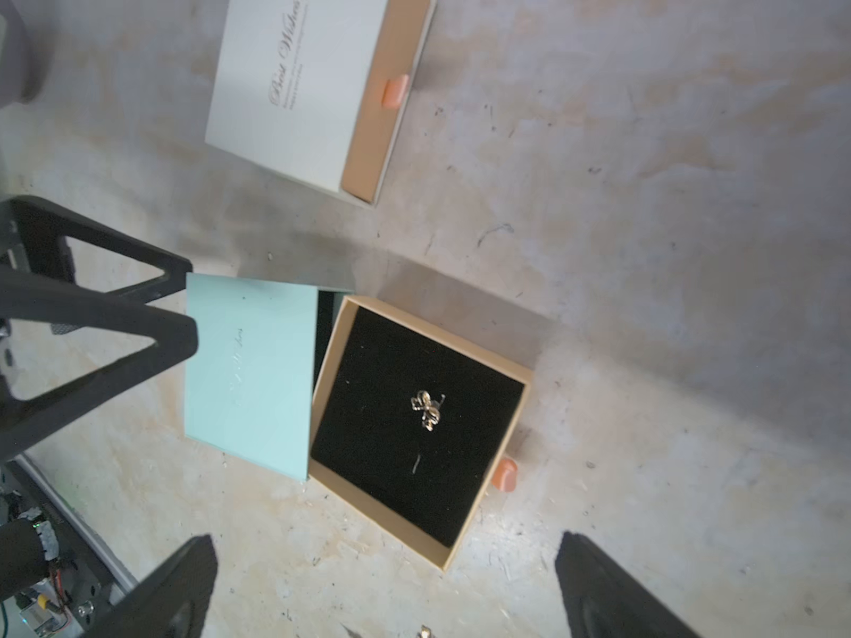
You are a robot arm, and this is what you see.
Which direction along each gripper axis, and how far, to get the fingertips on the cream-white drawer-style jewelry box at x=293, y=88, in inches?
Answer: 1.8 to the left, then 4.4 up, then 5.3 forward
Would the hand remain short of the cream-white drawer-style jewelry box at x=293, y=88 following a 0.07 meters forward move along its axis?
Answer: Yep.
